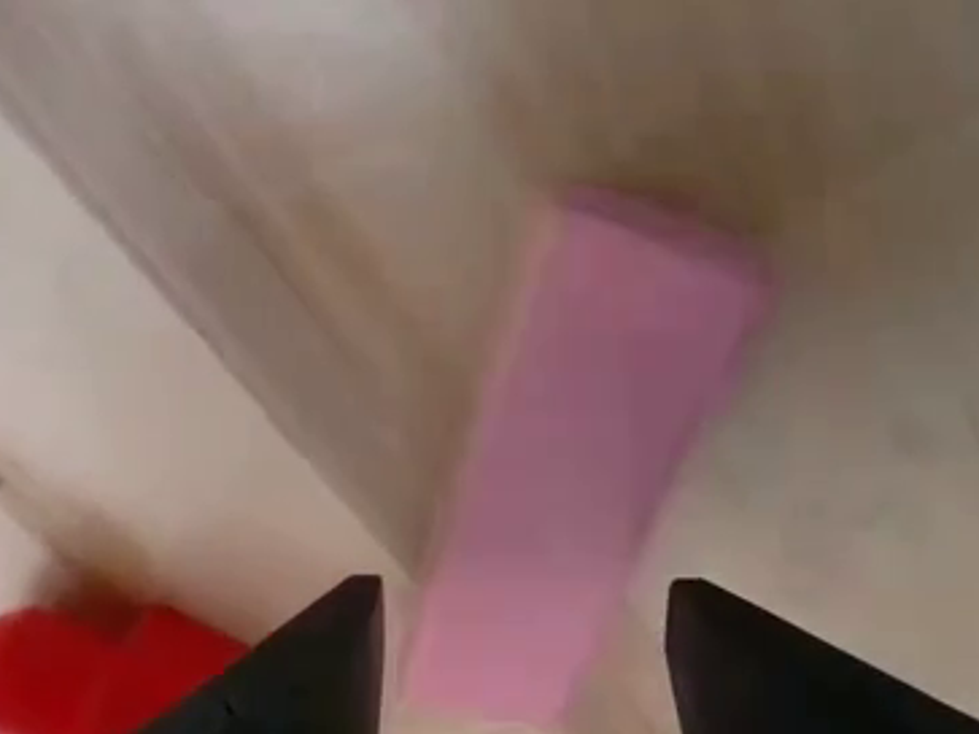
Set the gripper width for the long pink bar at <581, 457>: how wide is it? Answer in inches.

1.0

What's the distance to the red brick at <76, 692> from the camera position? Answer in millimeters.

129

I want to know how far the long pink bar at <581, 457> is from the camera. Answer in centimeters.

11.2

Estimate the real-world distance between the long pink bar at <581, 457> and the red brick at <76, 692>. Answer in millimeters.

82

